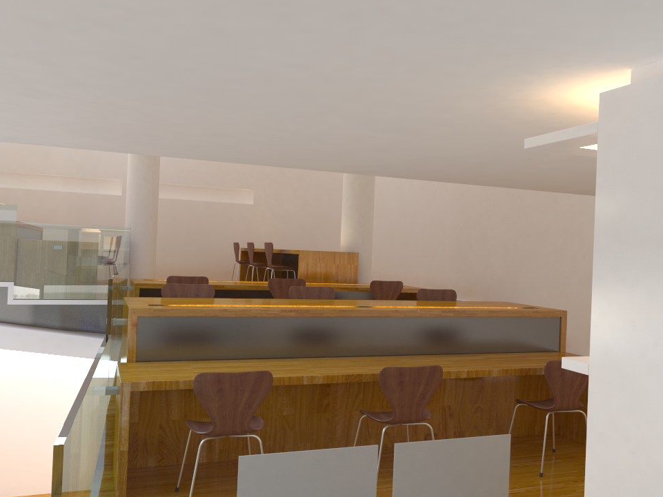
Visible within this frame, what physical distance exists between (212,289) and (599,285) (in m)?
3.98

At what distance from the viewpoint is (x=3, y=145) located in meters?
9.33

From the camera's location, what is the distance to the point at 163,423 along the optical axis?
357cm

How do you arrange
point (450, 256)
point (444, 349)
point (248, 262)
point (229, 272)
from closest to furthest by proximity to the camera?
1. point (444, 349)
2. point (450, 256)
3. point (248, 262)
4. point (229, 272)

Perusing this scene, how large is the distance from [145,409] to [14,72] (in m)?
2.91

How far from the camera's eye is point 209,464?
363 cm

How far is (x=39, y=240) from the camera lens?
20.2ft

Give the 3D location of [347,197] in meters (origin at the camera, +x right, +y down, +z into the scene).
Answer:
(0.21, -0.67, 8.03)

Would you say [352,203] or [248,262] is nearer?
[352,203]

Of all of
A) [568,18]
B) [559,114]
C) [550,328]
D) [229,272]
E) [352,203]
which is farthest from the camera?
[229,272]

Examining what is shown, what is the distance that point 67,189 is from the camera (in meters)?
9.86

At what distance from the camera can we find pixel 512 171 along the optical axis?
1811 millimetres

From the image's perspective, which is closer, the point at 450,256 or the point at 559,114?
the point at 559,114

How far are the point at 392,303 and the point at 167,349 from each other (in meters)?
1.77

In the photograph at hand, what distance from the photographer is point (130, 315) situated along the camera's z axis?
3.53 m

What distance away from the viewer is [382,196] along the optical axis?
11023 millimetres

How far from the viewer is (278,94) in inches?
40.1

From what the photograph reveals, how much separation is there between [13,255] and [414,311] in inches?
164

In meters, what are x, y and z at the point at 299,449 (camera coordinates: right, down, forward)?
(-0.20, 1.27, 3.87)

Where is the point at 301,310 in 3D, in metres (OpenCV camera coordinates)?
(-0.19, 0.40, 3.91)

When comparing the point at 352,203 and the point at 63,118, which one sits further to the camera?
the point at 352,203

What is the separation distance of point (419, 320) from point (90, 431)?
240 centimetres

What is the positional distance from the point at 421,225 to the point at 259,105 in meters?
8.70
